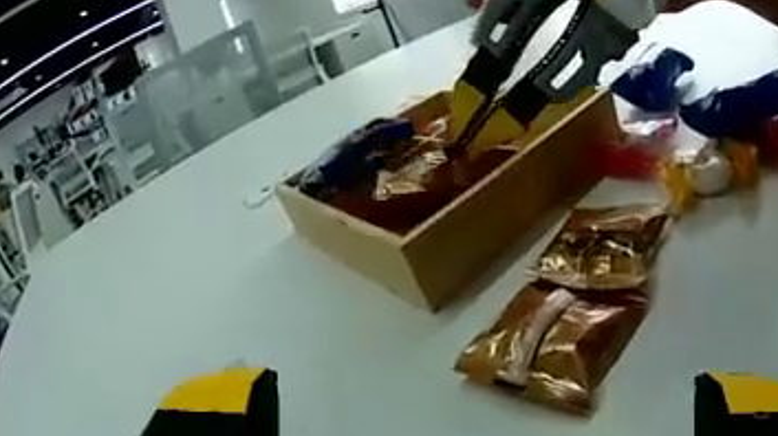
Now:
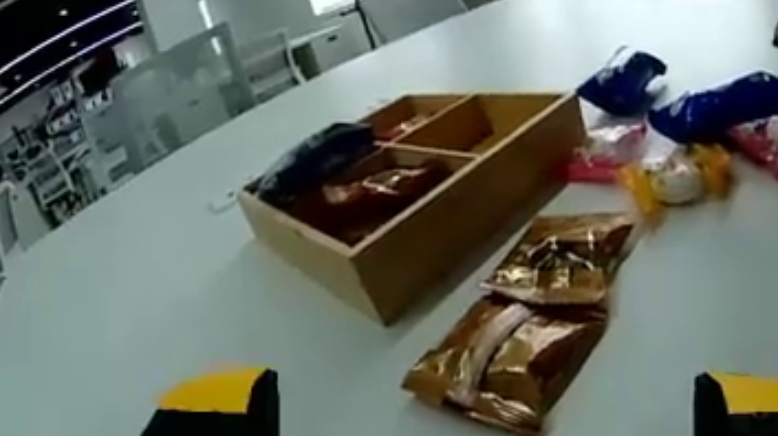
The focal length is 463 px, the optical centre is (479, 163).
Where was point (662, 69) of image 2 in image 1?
[690, 65]
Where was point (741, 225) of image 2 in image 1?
[770, 216]
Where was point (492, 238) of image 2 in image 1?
[534, 228]
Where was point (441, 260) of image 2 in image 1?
[486, 250]
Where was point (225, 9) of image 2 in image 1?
[247, 8]
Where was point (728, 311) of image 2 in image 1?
[760, 295]
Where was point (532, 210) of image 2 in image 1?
[571, 201]
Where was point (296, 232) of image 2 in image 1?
[341, 224]
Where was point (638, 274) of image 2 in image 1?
[674, 260]
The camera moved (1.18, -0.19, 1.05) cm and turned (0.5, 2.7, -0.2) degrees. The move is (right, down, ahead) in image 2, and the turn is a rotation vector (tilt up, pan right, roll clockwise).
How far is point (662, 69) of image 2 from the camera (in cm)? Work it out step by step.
In image 1: (690, 65)
Lens distortion: too large to triangulate
Depth ≈ 42.0 cm
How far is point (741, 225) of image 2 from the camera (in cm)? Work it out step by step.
In image 1: (770, 216)
Lens distortion: too large to triangulate
Depth ≈ 21.4 cm
